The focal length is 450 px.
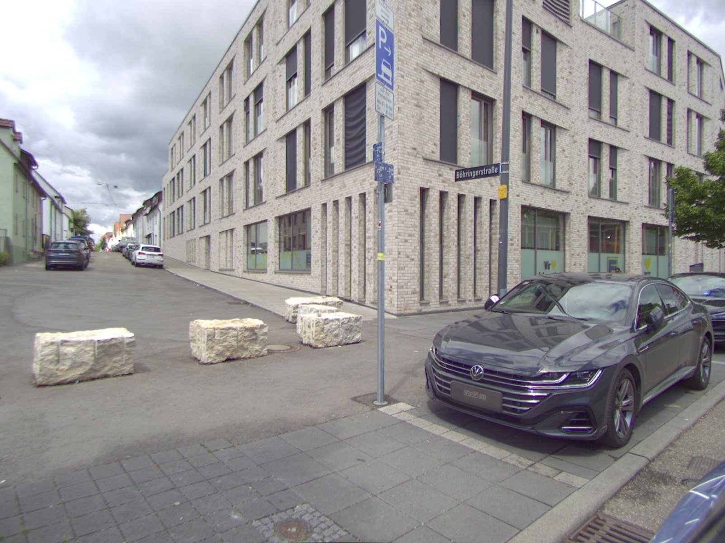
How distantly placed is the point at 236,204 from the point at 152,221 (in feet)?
142

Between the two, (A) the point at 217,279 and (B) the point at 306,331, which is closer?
(B) the point at 306,331

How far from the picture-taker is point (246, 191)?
81.1ft

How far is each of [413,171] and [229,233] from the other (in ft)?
57.7

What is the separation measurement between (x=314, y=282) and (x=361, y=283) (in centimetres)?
328

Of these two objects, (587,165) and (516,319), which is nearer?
(516,319)

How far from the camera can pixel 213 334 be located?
20.3 ft

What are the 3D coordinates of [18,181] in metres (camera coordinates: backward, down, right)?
(-27.88, -5.57, -22.10)

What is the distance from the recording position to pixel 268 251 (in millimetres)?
21267

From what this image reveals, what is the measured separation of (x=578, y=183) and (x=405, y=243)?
1088 cm

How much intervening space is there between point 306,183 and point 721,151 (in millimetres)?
13228

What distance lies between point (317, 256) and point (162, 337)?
9714 mm

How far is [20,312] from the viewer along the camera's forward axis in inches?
353

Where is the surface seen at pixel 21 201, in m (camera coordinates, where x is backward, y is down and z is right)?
(-29.04, -4.53, -22.80)

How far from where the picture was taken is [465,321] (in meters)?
4.81

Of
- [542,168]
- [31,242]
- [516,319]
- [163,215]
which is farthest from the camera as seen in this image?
[163,215]

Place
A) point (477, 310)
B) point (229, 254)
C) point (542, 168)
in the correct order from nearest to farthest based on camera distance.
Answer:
1. point (477, 310)
2. point (542, 168)
3. point (229, 254)

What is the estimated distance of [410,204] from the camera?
12699 millimetres

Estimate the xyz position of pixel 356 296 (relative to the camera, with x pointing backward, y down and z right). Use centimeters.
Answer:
(-1439, 77, -21)

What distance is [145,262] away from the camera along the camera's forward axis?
1314 inches

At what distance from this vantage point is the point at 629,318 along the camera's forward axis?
4.45m

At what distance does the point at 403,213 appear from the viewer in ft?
41.0

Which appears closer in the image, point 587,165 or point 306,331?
point 306,331
